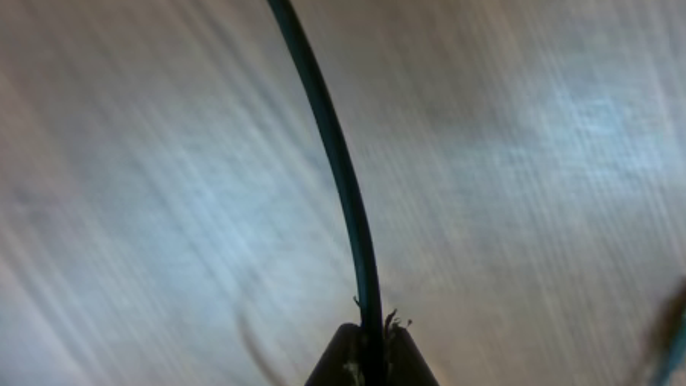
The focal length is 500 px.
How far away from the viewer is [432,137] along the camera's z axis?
8.25 inches

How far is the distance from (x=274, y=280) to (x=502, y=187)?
122 mm

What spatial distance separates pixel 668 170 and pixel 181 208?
222mm

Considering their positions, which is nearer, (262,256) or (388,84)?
(388,84)

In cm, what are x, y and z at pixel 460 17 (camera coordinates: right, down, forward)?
(4.6, -6.9, 18.9)

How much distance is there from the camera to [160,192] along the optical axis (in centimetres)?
25.1

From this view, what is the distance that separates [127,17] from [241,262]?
12.5 centimetres

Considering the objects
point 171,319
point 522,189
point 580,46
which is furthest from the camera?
point 171,319

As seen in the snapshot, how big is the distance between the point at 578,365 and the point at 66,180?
27.2 cm

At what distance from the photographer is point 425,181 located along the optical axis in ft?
0.714

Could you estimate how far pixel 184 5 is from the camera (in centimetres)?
21.3

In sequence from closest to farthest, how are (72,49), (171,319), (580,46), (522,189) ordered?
(580,46)
(522,189)
(72,49)
(171,319)

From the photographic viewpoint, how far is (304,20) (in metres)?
0.204

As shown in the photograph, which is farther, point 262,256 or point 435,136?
point 262,256

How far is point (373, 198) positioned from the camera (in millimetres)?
226

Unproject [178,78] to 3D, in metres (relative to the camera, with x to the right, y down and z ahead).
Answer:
(-0.074, -0.052, 0.226)

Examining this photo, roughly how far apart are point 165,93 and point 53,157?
0.246 feet

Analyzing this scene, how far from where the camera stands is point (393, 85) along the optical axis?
20.5 cm

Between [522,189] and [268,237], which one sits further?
[268,237]

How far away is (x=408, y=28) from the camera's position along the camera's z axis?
195mm

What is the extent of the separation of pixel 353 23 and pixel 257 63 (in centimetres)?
4.6

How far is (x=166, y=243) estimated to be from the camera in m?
0.262

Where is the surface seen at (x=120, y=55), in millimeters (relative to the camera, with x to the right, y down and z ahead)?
(-100, -63, 229)
